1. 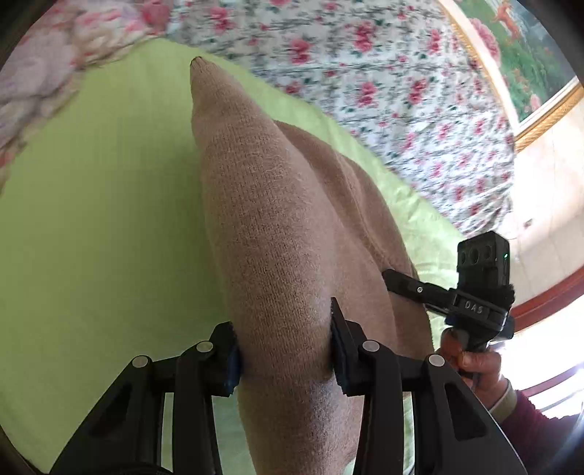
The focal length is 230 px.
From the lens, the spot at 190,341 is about 15.7 cm away.
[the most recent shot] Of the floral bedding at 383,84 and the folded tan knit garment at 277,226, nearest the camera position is the folded tan knit garment.
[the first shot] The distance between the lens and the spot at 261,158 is 9.1 cm.
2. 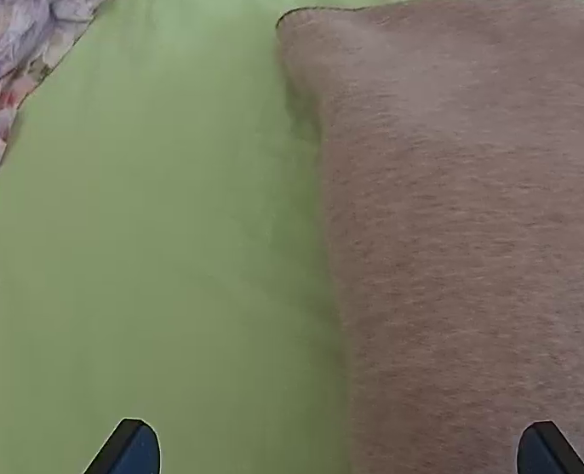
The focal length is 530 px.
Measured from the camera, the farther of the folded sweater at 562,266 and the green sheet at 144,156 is the green sheet.
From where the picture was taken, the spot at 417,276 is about 15.1 cm away.
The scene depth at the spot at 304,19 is 27.1 cm.
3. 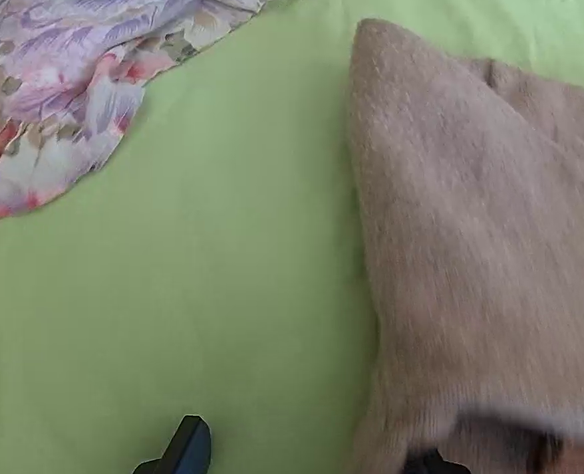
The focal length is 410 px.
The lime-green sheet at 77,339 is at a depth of 14.0 cm.
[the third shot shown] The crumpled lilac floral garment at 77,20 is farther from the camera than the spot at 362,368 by 2.4 cm.
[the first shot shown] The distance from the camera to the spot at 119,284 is 14.1 cm.
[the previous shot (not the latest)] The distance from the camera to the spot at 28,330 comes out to 22.9 cm.
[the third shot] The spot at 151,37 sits 20.0 cm from the camera.
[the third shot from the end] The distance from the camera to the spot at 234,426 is 14.5 cm.
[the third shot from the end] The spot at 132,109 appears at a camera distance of 17.4 cm.
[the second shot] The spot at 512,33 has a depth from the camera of 22.8 cm.
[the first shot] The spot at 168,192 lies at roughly 18.3 cm from the camera.
